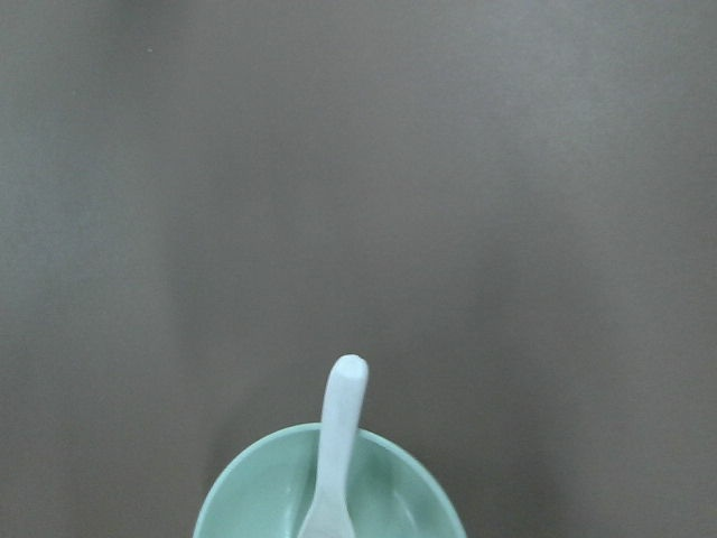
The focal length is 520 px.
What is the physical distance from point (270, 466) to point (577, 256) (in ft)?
0.688

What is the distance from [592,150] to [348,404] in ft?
0.663

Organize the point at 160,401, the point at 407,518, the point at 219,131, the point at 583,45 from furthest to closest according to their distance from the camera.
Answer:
the point at 219,131 > the point at 160,401 > the point at 583,45 > the point at 407,518

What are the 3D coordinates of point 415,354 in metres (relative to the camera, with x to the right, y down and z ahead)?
(0.033, 0.052, 0.308)

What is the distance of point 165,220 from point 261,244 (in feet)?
0.262

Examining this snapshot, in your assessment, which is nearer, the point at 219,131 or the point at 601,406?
the point at 601,406

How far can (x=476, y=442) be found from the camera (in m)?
0.290

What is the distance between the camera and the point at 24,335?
1.276 ft

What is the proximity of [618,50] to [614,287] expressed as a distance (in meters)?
0.142

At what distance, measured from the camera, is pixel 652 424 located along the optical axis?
0.271 m

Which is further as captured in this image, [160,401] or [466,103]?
[160,401]

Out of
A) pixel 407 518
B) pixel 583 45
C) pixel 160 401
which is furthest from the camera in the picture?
pixel 160 401

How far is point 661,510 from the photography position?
263 millimetres

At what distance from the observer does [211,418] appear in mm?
336

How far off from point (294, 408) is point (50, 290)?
0.704 ft

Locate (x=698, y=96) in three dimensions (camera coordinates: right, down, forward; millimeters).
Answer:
(191, -96, 291)

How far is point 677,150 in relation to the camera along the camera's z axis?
0.290 meters

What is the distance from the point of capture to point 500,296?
0.301m

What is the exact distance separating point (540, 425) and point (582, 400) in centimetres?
2.6

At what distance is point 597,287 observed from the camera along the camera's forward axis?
0.949 ft

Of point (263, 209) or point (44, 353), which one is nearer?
point (263, 209)

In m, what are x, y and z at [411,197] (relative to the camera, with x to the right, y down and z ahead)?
(0.033, -0.044, 0.325)

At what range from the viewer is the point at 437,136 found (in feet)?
1.077
